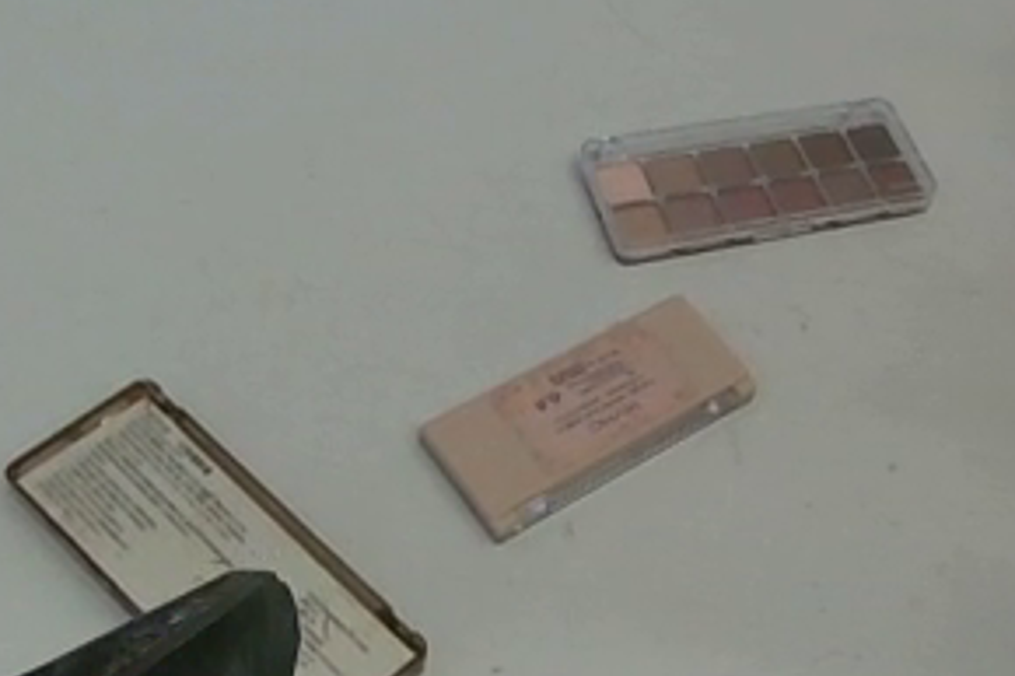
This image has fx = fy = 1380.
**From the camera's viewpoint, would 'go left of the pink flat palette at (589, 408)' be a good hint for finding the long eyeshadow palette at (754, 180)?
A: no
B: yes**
A

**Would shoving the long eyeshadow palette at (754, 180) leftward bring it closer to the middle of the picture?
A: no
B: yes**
B

